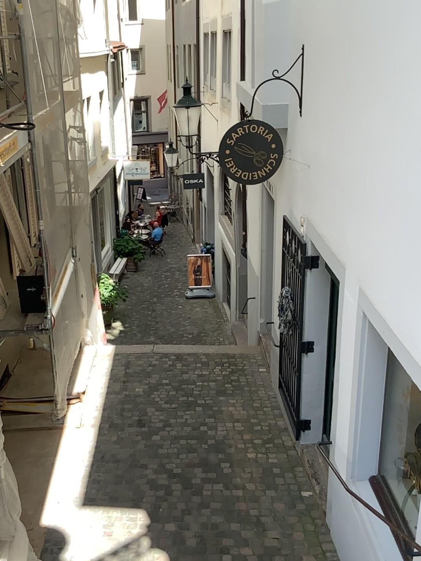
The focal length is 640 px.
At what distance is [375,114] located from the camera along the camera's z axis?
3.51 meters

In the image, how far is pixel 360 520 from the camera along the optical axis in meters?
4.30

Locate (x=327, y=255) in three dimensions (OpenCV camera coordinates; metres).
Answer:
(0.89, -0.20, 4.90)

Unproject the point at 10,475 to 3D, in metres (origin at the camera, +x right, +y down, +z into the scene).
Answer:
(-1.44, 1.41, 4.55)

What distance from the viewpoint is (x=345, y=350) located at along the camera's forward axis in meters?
4.61

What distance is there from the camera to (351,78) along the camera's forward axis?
394cm

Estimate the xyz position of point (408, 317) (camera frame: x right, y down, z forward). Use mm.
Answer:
(967, 182, 3162)

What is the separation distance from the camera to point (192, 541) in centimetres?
487

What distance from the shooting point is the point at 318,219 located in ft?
16.5

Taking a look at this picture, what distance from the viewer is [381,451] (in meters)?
4.32

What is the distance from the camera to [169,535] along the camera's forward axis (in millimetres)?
4939

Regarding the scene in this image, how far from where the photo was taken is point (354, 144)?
392 centimetres
